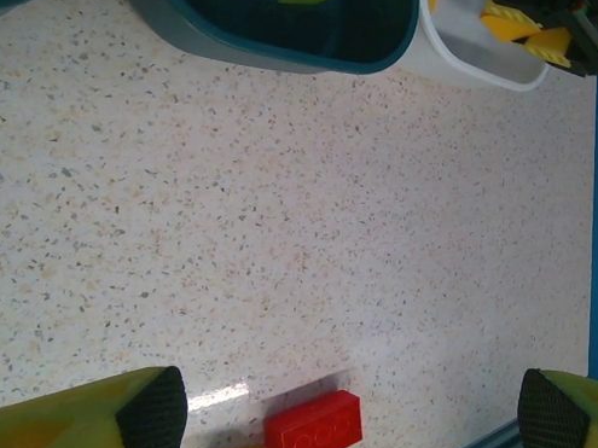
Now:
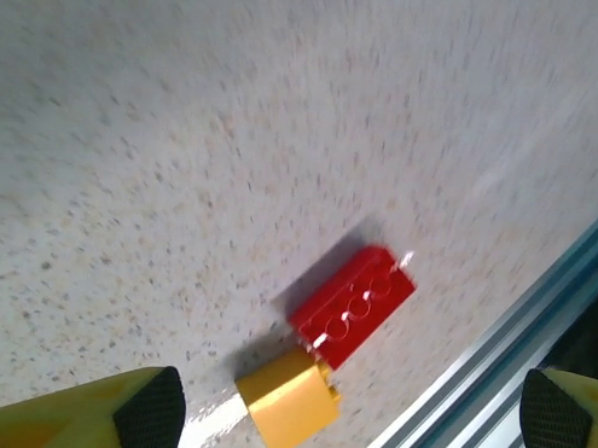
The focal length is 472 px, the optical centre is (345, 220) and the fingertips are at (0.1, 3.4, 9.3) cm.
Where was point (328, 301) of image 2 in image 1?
[308, 420]
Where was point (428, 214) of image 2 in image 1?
[380, 387]
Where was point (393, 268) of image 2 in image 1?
[355, 415]
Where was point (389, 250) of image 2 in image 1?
[359, 400]
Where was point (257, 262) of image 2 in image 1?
[270, 366]
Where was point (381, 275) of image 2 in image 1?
[346, 418]
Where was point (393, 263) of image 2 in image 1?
[357, 411]
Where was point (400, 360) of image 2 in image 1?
out of view
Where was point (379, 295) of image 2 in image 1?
[338, 432]
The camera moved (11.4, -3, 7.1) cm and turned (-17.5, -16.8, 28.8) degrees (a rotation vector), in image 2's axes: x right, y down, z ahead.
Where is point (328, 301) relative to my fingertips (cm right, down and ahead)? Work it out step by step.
Same point in image 1: (308, 420)
Lens distortion: small
Without the rotation = (308, 420) rotated by (17.5, 16.8, -28.8) degrees = (505, 234)
Disparity in x = 505 - 328 = 177 px
Pixels from centre = 505 - 345 = 160 px
Depth = (focal length * move right - pixels from centre * move ahead) / disparity = (472 * 11.4 - 160 * 7.1) / 177 = (5380.8 - 1136) / 177 = 4244.8 / 177 = 24.0 cm
Right of the camera = (x - centre x) * depth / focal length = (328 - 345) * 24.0 / 472 = -0.9 cm
Down from the camera = (y - centre y) * depth / focal length = (301 - 220) * 24.0 / 472 = 4.1 cm
From the fingertips = (right, down, depth) - fingertips = (-0.9, 4.1, 24.0) - (0.1, 3.4, 9.3) = (-1.0, 0.7, 14.7) cm
Between the fingers? no
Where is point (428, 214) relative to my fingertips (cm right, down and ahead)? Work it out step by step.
Same point in image 1: (380, 387)
Lens distortion: small
Without the rotation = (380, 387) rotated by (17.5, 16.8, -28.8) degrees = (561, 175)
Disparity in x = 561 - 428 = 133 px
Pixels from centre = 561 - 345 = 216 px
Depth = (focal length * move right - pixels from centre * move ahead) / disparity = (472 * 11.4 - 216 * 7.1) / 133 = (5380.8 - 1533.6) / 133 = 3847.2 / 133 = 28.9 cm
Right of the camera = (x - centre x) * depth / focal length = (428 - 345) * 28.9 / 472 = 5.1 cm
Down from the camera = (y - centre y) * depth / focal length = (214 - 220) * 28.9 / 472 = -0.4 cm
From the fingertips = (right, down, depth) - fingertips = (5.1, -0.4, 28.9) - (0.1, 3.4, 9.3) = (5.0, -3.8, 19.6) cm
Between the fingers? no
